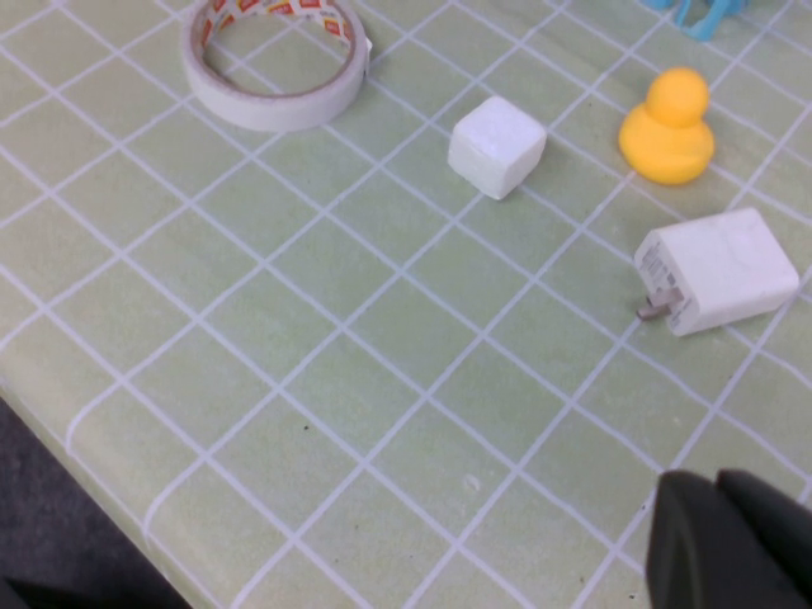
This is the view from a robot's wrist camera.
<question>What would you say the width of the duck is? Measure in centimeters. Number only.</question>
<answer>4.4</answer>
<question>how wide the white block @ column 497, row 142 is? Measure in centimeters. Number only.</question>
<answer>4.4</answer>
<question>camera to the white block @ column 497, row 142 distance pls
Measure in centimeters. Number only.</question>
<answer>37.3</answer>
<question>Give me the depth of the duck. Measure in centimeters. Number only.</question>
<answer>38.8</answer>
